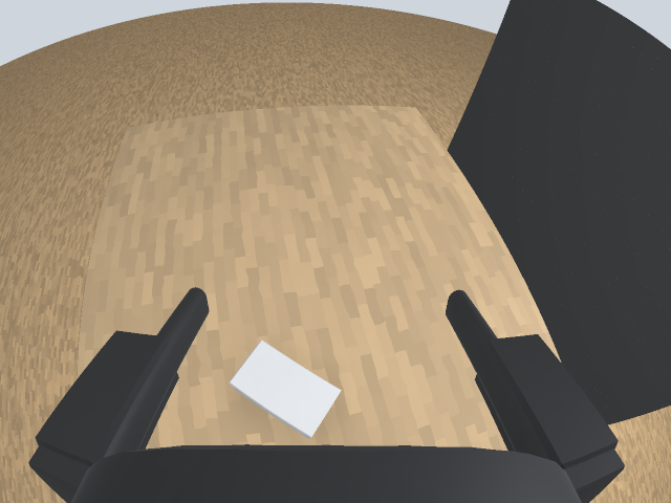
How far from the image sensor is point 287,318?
352 mm

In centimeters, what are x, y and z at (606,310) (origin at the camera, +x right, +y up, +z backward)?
(44.9, -9.8, -39.9)

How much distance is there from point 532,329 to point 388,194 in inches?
11.40

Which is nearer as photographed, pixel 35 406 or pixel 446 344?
pixel 446 344

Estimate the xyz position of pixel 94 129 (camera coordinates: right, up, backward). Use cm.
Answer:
(-147.6, 74.9, -150.5)

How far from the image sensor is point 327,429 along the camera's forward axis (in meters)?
0.29

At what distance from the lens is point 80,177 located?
1.28 m

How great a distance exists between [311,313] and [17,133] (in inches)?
107.78

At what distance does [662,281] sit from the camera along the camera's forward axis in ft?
0.96

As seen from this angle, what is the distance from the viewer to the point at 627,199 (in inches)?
13.51

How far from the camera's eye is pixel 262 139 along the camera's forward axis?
0.52 metres

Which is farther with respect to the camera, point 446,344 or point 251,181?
point 251,181

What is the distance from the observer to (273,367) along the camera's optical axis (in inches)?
10.89

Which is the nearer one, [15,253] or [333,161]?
[333,161]

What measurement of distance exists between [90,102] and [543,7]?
8.421 feet

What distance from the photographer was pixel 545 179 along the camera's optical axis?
50.6 centimetres

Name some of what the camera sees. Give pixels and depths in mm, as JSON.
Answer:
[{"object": "block", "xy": [284, 389], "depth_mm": 267}]

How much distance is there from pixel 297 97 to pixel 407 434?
1939 millimetres
